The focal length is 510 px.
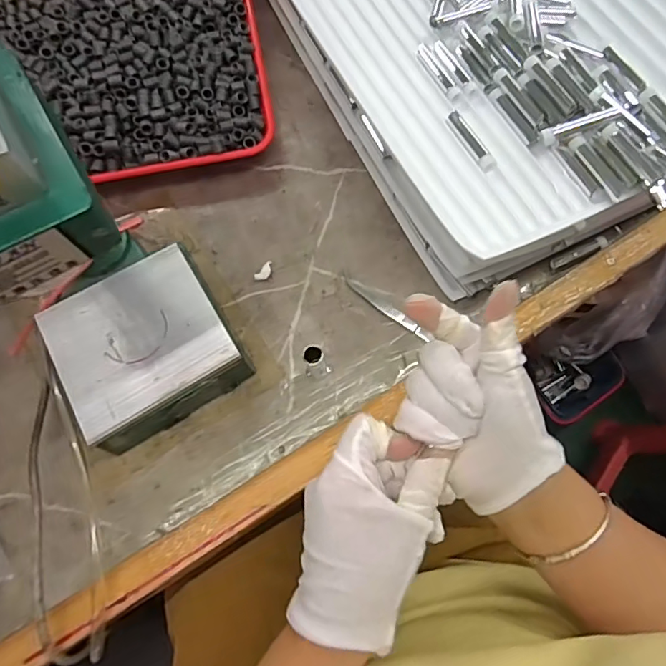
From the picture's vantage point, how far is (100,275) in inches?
18.30

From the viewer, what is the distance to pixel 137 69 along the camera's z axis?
51.5 centimetres

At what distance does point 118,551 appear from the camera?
42.5 cm

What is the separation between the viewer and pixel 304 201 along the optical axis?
1.684 ft

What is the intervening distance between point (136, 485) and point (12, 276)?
0.25 meters

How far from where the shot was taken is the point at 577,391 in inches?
42.68

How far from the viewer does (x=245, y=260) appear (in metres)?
0.49

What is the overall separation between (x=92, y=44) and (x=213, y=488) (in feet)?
1.50

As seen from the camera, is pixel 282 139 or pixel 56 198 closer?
pixel 56 198

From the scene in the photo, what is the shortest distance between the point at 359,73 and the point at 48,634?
47.3 centimetres

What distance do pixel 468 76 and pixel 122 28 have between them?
367 mm

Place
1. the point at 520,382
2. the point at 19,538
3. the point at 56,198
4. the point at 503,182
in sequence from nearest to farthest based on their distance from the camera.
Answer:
the point at 56,198 < the point at 520,382 < the point at 503,182 < the point at 19,538

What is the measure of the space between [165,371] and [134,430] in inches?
1.95

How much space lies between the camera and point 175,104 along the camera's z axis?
50.9cm

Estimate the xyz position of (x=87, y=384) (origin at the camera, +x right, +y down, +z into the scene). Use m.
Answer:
(-0.181, 0.036, 0.415)

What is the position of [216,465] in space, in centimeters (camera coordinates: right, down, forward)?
(-9.0, 10.4, 43.9)

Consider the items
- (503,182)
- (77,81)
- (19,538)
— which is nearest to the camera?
(503,182)

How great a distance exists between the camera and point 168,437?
450 millimetres

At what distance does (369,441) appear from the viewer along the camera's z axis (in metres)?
0.30

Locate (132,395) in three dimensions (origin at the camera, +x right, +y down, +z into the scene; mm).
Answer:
(-147, 44, 411)

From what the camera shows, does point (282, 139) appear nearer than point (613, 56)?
No

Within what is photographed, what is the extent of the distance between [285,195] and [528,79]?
25.7 centimetres

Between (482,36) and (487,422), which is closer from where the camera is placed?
(487,422)
